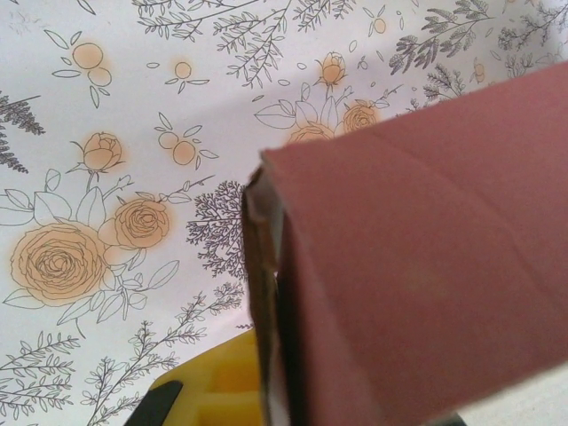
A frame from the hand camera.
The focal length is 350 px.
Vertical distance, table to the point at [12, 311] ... 0.0 centimetres
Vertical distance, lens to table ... 19.3 centimetres
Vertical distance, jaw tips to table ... 11.4 centimetres
